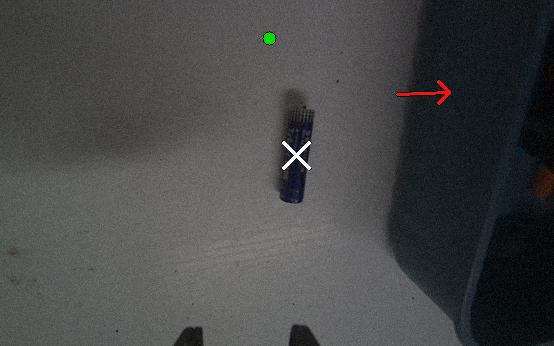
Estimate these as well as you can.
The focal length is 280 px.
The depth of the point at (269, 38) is 0.14 meters.
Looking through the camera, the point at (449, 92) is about 0.14 meters away.
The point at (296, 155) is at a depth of 0.15 meters.
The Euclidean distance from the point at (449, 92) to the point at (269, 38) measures 0.09 meters.
